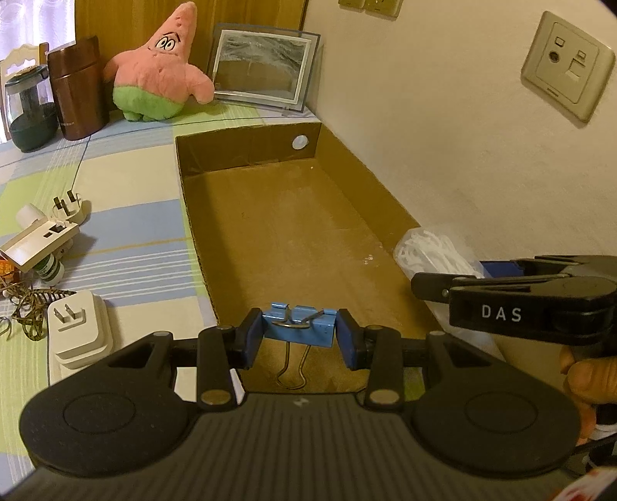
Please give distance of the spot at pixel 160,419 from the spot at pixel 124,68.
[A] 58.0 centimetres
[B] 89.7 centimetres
A

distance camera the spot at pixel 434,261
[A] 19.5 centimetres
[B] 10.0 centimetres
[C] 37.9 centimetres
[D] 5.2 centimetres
A

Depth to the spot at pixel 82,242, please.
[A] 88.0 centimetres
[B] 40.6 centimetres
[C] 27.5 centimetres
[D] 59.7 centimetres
C

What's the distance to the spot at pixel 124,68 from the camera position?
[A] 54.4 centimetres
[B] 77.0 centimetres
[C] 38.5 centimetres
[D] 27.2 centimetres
C

